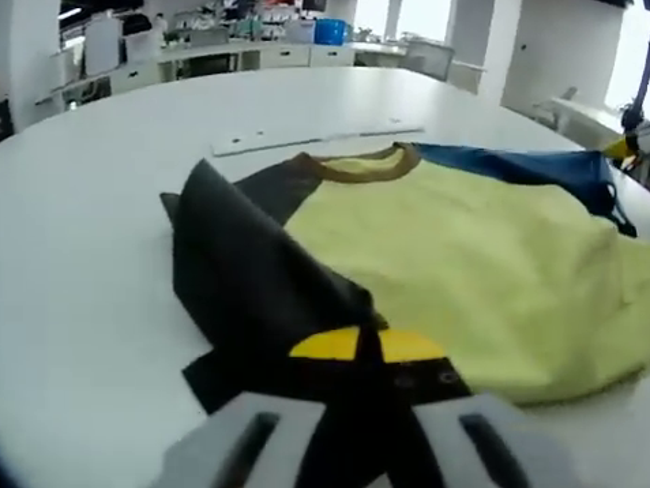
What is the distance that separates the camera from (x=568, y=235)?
0.143m

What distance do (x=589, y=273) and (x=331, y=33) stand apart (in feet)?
8.799

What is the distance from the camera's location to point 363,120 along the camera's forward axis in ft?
1.284

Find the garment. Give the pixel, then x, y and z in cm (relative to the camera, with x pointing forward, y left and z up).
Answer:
[476,270], at (16.7, -9.6, -1.9)

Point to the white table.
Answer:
(40, 256)

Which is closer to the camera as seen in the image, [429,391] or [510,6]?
[429,391]

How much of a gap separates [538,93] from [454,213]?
5157 millimetres

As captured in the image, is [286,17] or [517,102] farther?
[286,17]

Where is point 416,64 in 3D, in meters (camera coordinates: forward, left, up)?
(2.203, -0.816, 1.664)

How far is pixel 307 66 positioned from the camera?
6.473ft

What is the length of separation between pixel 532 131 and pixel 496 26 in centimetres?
401.9

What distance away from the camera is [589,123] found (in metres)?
1.235

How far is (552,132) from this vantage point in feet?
1.633

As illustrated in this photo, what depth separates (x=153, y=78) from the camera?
60.65 inches

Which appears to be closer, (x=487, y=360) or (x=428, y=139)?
(x=487, y=360)

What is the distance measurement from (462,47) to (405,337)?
4689 mm

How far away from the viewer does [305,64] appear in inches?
77.31

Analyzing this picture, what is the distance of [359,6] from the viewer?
5.204 m

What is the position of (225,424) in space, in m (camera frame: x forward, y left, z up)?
(0.059, 0.026, -0.046)
